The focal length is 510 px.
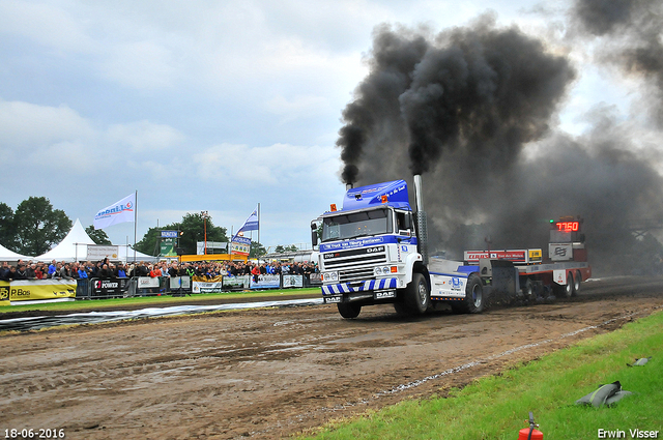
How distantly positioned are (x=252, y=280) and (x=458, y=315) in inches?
746

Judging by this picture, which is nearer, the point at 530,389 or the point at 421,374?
the point at 530,389

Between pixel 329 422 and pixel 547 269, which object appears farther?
pixel 547 269

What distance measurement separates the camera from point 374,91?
86.6ft

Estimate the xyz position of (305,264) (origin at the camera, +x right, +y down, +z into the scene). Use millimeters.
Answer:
(-1855, 3128, 35812)

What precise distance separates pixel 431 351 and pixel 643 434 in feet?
16.3

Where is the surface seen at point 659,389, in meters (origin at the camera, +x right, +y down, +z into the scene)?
(3.16, 1.64, 4.92)

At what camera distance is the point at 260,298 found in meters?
24.8

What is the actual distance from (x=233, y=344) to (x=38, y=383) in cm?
376

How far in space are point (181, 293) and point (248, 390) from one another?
74.8 feet

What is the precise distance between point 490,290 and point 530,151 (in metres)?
21.3

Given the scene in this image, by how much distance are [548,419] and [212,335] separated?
8.32 metres

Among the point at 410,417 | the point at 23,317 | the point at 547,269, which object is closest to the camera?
the point at 410,417

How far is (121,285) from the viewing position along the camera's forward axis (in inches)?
1009

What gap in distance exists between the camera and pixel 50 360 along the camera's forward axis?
840cm

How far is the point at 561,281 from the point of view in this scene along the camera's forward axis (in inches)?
835

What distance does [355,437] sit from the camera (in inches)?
170

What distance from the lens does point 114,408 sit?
5.48 metres

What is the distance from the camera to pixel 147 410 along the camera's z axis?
5.39 metres

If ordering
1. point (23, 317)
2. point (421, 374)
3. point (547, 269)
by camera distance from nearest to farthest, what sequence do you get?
point (421, 374), point (23, 317), point (547, 269)

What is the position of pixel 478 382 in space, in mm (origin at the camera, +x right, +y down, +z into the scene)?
(1774, 1968, 6172)

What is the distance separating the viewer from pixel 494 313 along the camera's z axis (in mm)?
15508

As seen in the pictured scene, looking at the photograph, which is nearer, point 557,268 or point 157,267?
point 557,268
